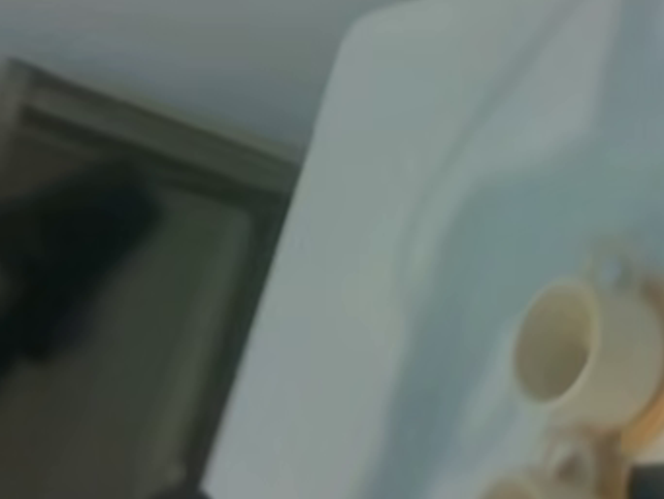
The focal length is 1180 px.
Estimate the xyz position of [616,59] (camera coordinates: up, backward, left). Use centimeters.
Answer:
(8.8, -54.2, -13.2)

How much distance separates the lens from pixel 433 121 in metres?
0.68

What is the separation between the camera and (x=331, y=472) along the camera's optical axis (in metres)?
0.65

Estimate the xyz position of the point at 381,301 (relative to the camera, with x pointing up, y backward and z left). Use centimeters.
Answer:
(-2.9, -66.1, -2.8)

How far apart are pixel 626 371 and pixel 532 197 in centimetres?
16.9

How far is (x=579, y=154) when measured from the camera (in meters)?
0.54

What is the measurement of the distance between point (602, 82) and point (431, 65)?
176mm

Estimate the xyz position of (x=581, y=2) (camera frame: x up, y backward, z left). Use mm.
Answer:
(123, -583, -124)

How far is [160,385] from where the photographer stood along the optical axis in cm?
114.9

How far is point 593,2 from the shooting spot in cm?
57.4

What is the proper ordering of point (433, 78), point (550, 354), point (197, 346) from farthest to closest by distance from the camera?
point (197, 346) > point (433, 78) > point (550, 354)

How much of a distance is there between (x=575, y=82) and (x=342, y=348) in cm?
21.3

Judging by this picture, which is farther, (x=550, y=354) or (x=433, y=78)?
(x=433, y=78)

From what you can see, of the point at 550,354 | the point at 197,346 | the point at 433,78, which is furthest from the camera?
the point at 197,346

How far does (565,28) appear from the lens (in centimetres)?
58.9

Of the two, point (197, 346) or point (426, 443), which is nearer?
point (426, 443)

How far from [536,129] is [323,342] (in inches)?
7.98

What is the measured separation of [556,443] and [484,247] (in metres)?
0.16

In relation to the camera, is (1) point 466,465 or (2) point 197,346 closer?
(1) point 466,465

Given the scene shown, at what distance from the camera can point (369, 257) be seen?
2.275 feet

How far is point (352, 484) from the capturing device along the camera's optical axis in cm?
62.1

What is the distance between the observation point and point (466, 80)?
2.169 ft
